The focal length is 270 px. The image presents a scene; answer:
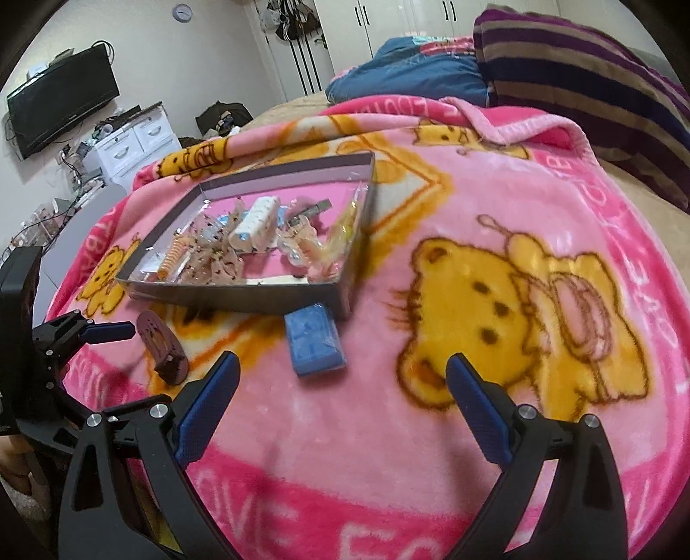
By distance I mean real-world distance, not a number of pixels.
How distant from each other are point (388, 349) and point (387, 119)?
44.1 cm

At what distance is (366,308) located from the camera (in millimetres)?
198

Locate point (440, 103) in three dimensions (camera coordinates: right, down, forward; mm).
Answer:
(189, -351, 400)

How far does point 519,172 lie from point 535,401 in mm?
294

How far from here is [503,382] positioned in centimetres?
12.8

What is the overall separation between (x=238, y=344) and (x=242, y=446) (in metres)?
0.082

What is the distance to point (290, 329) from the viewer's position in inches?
6.52

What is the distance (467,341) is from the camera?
155 mm

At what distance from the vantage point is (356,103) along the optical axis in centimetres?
45.9

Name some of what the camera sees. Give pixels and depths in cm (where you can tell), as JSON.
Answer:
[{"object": "blanket", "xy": [518, 302], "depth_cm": 16.3}, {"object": "maroon hair clip", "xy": [162, 345]}, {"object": "blue clip box", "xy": [315, 345], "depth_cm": 15.4}, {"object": "television", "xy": [61, 108]}, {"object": "shallow grey tray", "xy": [276, 304], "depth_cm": 19.2}, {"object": "striped pillow", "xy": [582, 78]}]

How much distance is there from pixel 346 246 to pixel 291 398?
114mm

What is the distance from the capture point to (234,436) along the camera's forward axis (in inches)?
5.69

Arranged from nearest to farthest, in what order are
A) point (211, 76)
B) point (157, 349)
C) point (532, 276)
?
point (532, 276), point (157, 349), point (211, 76)

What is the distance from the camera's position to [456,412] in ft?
0.414

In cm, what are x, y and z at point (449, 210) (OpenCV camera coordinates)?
(11.0, -7.7, 25.2)

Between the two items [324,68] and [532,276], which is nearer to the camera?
[532,276]

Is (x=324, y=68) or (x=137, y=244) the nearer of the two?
(x=137, y=244)

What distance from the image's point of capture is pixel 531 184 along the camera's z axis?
0.245m
